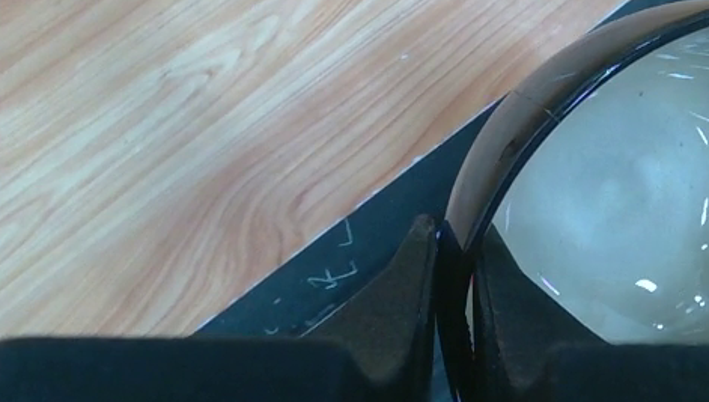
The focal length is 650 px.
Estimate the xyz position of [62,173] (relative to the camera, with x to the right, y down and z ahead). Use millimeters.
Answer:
(-116, -12, 282)

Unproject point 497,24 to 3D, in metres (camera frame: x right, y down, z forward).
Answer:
(0.059, -0.073, 0.260)

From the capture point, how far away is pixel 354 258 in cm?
28.7

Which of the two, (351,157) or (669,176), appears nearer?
(669,176)

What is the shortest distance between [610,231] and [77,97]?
0.21 meters

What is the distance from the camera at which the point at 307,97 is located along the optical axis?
10.65 inches

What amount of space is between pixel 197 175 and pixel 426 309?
0.663ft

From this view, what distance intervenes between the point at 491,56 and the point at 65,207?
18.4cm

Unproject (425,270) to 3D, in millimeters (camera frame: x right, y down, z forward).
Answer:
(12, 11, 108)

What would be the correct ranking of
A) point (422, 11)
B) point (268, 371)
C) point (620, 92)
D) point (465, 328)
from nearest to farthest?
point (268, 371)
point (465, 328)
point (620, 92)
point (422, 11)

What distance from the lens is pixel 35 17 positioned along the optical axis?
0.886ft

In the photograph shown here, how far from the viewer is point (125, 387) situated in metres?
0.04

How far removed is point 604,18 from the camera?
0.842 ft

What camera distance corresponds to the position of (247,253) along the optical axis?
11.22 inches

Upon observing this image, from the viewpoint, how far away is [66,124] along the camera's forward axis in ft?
0.91

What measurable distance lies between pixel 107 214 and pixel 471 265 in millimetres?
210

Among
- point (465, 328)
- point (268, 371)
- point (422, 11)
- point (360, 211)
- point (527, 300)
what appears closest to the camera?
point (268, 371)

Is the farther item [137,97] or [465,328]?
[137,97]

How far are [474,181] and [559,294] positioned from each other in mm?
63

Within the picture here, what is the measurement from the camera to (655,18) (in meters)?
0.11

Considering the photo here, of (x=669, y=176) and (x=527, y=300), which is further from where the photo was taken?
(x=669, y=176)

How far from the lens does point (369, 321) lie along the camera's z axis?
8.8 cm

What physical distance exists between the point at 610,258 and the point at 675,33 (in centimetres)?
7.9
